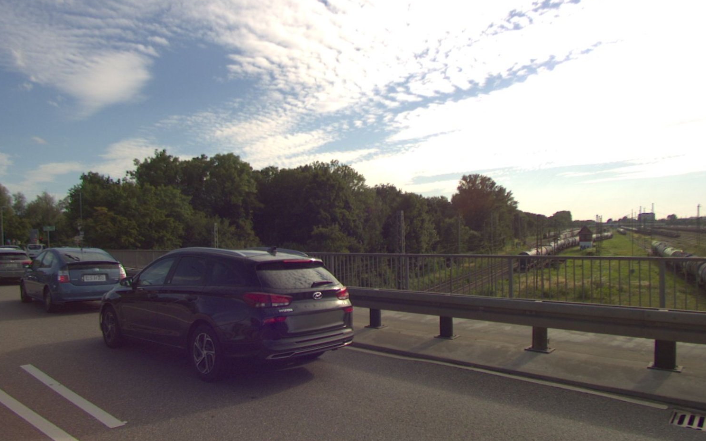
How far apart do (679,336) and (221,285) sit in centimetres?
481

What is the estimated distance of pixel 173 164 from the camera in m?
76.5

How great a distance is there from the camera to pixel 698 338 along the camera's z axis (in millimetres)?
4952

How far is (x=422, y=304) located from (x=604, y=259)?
11.4ft

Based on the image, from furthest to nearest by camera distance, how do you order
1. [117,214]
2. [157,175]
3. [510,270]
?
[157,175] → [117,214] → [510,270]

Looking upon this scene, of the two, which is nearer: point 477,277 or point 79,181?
point 477,277

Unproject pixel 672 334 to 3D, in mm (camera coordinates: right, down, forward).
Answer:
(3247, 1142, 5065)

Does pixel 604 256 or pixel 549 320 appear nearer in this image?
pixel 549 320

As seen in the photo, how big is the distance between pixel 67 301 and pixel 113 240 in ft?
160

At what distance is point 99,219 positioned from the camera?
2188 inches

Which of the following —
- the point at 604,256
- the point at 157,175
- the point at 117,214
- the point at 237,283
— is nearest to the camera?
the point at 237,283

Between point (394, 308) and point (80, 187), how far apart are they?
82588 mm

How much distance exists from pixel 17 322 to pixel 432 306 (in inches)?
327

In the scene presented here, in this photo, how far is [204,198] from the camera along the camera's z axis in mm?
77686

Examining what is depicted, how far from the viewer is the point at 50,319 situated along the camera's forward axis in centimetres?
955

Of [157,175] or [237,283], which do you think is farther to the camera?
[157,175]

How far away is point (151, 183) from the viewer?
75500mm

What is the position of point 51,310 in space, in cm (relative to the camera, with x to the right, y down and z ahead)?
(-680, 198, 1014)

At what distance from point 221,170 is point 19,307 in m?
69.3

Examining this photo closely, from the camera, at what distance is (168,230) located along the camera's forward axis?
57569 mm

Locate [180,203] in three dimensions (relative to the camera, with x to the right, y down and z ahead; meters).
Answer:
(-23.98, -2.26, 64.39)

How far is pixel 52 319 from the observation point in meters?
9.52

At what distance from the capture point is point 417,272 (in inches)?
413
